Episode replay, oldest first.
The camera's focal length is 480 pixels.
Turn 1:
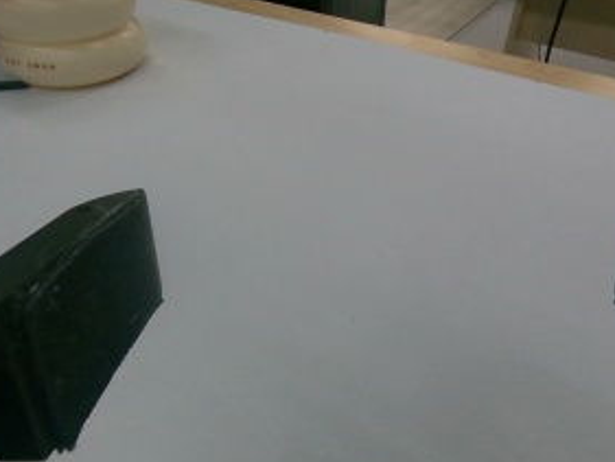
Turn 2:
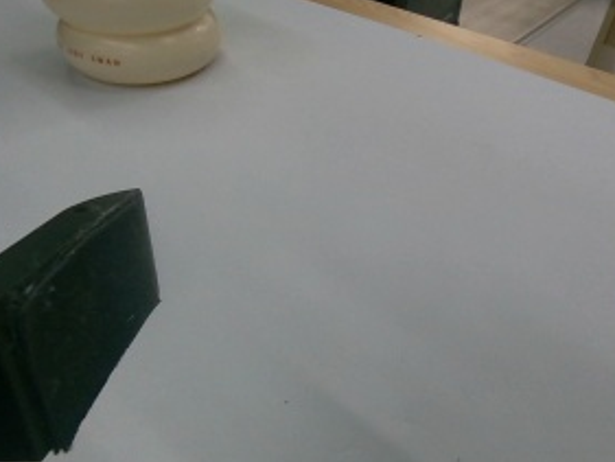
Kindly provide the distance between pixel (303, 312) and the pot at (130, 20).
The pot at (130, 20) lies at a distance from pixel (303, 312) of about 20.6 centimeters.
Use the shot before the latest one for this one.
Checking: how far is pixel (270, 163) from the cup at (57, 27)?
Straight-line distance, pixel (270, 163) to the cup at (57, 27): 17.4 centimeters.
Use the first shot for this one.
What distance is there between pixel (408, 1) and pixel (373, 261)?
The real-world distance between pixel (408, 1) and pixel (373, 261) is approximately 297.0 centimeters.
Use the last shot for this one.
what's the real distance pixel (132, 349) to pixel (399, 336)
The actual distance between pixel (132, 349) and pixel (399, 336) is close to 9.7 centimeters.
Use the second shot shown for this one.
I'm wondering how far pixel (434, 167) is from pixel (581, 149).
The estimated distance from pixel (434, 167) to pixel (581, 149) is 9.5 centimeters.
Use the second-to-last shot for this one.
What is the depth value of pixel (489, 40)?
Relative to the camera, pixel (489, 40) sits at a depth of 226.9 centimeters.
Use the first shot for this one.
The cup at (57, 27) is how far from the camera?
The z-distance from the camera to the cup at (57, 27) is 32.8 centimeters.
